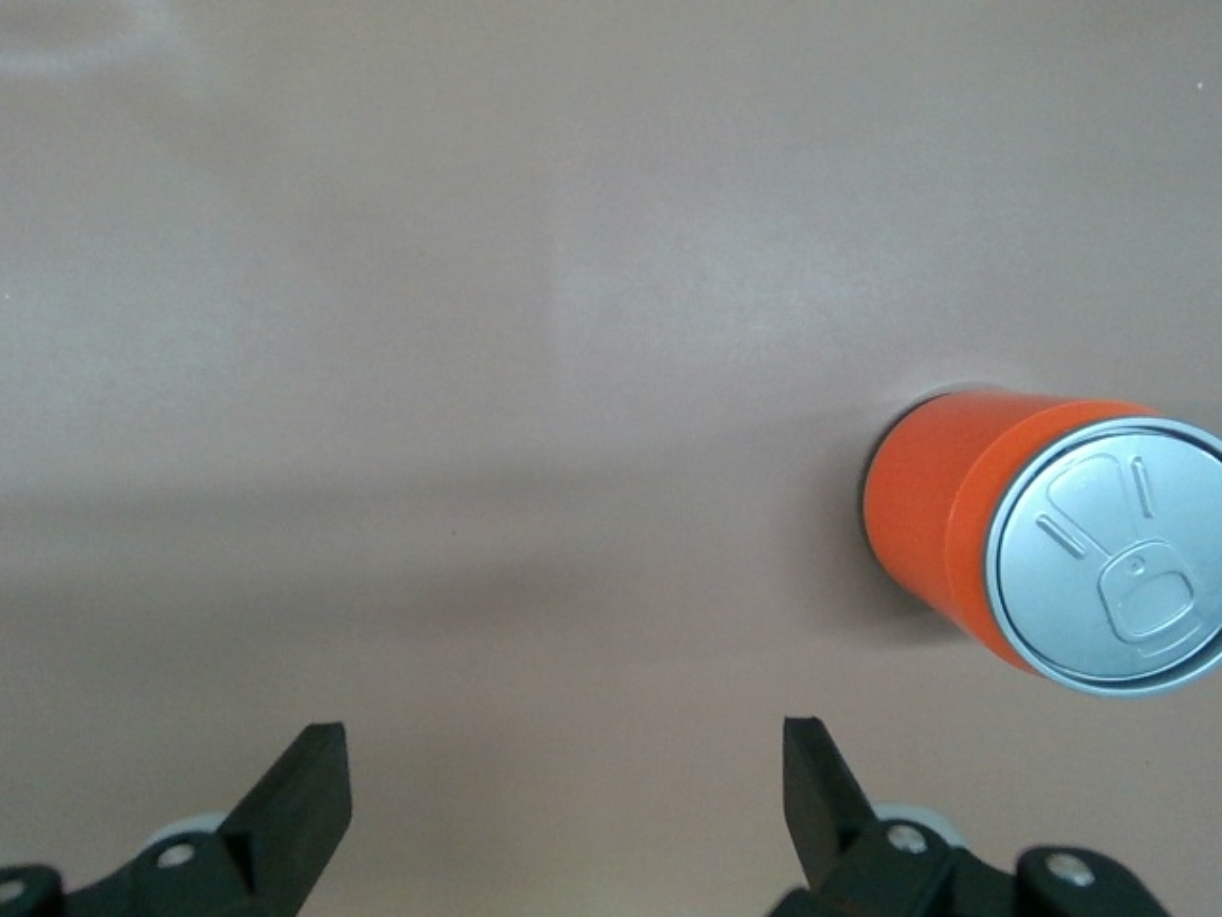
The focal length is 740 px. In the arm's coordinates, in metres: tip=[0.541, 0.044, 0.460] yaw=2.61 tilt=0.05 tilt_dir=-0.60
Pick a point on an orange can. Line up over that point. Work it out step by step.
Orange can: at (1051, 520)
Where the gripper would land: (622, 470)
Gap right in the image: about 0.251 m
Gap up in the image: about -0.007 m
Image right, in the arm's axes = (cos(yaw), sin(yaw)) = (cos(2.61), sin(2.61)) = (-0.862, 0.507)
Image up, in the arm's axes = (-sin(yaw), cos(yaw)) = (-0.507, -0.862)
Move = gap right * image right + gap up * image up = 0.251 * (-0.862, 0.507) + (-0.007) * (-0.507, -0.862) = (-0.213, 0.133) m
Target = tip + move = (0.541, 0.044) + (-0.213, 0.133) = (0.328, 0.177) m
Distance to move = sqrt((-0.213)^2 + 0.133^2) = 0.251 m
Lined up before moving (within 0.02 m)? 0.251 >= 0.02, so no
